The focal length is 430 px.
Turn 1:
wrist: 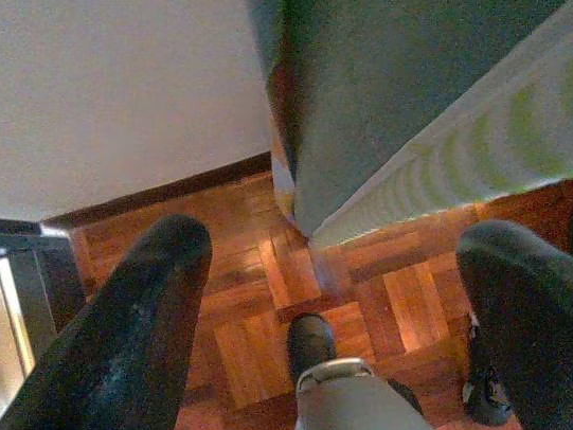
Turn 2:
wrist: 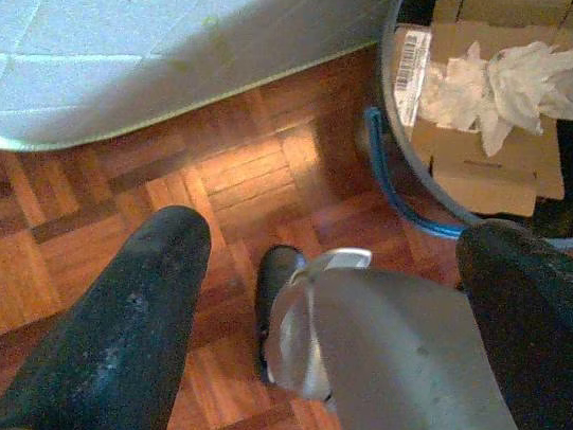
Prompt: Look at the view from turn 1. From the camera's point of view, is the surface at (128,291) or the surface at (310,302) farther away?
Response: surface at (310,302)

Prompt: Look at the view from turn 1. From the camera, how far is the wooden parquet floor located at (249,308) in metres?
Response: 0.662

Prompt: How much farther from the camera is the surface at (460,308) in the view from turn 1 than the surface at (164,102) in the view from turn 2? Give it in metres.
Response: 0.153

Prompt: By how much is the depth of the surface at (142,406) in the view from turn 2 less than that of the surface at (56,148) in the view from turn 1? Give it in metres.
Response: 0.306

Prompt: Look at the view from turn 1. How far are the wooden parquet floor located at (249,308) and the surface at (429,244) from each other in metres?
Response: 0.296

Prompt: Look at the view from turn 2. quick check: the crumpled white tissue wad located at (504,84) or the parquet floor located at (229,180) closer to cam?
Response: crumpled white tissue wad

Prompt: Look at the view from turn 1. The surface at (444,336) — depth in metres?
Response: 0.658

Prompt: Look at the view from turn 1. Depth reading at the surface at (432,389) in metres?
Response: 0.656

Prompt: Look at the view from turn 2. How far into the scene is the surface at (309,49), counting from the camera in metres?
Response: 0.513

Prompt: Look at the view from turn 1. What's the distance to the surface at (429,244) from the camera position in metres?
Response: 0.661

